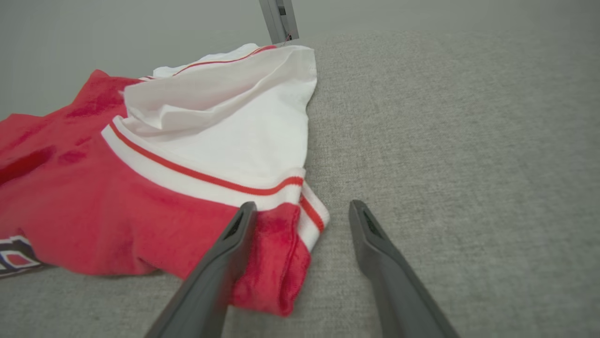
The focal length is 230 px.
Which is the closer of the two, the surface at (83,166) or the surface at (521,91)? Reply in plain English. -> The surface at (521,91), by the look of it.
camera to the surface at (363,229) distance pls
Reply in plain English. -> Its depth is about 3.3 in.
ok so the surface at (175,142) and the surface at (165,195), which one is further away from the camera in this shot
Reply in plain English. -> That's the surface at (175,142).
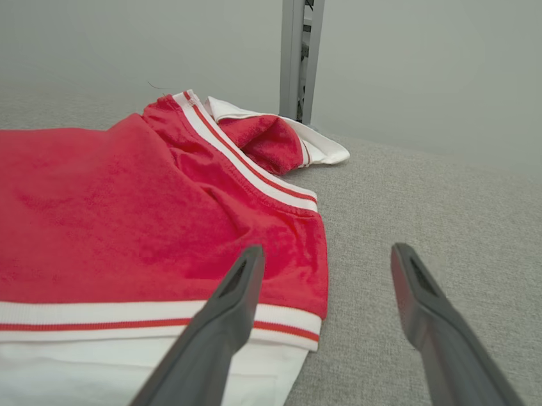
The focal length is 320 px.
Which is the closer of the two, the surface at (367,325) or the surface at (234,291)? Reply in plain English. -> The surface at (234,291), by the look of it.
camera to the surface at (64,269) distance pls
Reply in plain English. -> Its depth is about 7.0 in.
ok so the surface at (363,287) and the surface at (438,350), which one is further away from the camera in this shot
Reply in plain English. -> That's the surface at (363,287).
